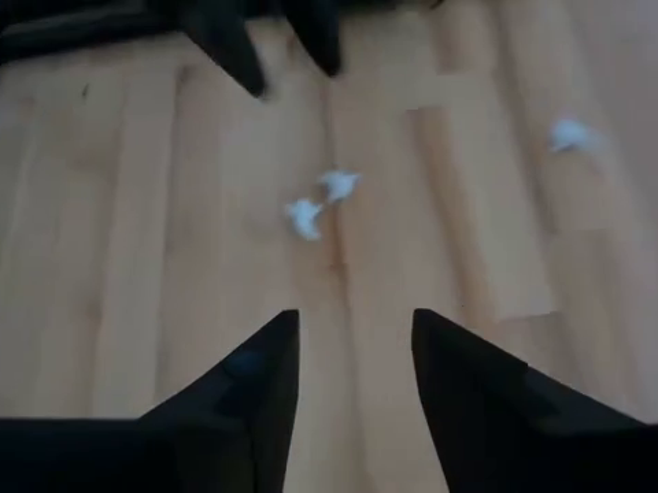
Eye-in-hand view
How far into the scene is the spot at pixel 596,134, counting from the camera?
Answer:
0.338 m
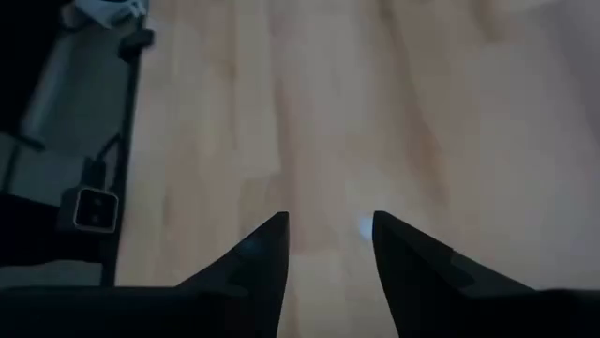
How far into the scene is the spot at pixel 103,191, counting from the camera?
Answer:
0.333 m
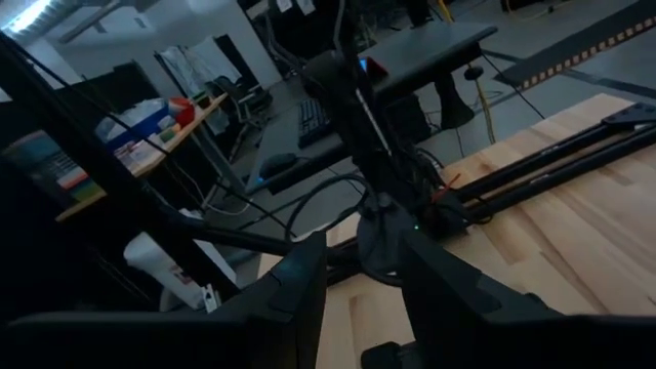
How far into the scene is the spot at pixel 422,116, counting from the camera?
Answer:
2.563 m
